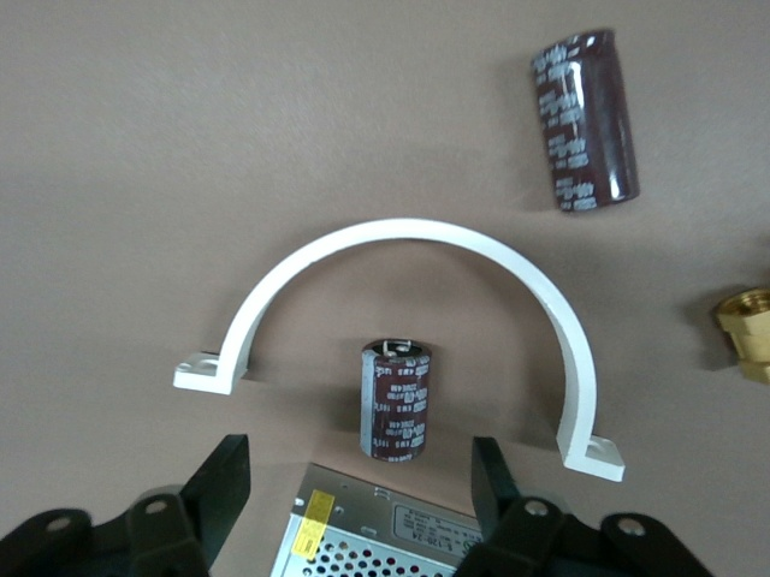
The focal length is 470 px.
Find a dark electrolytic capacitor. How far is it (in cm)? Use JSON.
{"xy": [397, 400], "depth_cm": 19.2}
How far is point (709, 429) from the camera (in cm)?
21.7
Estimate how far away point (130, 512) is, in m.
0.108
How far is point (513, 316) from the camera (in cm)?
21.1
